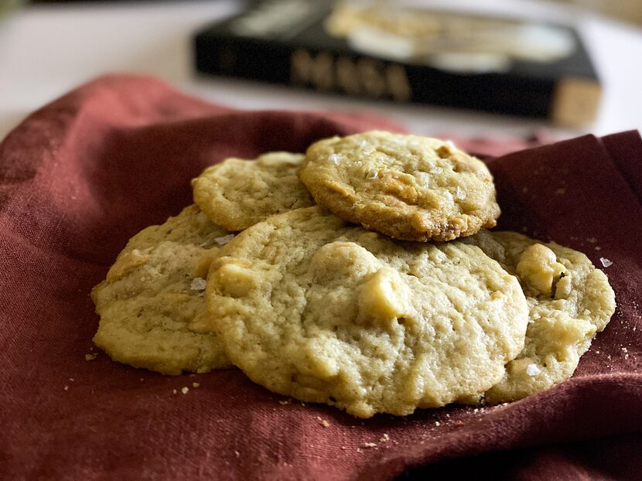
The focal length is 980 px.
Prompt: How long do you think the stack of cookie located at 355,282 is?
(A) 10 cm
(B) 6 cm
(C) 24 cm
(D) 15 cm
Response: D

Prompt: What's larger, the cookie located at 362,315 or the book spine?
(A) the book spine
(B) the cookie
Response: A

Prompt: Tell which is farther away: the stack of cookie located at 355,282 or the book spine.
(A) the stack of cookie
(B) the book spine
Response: B

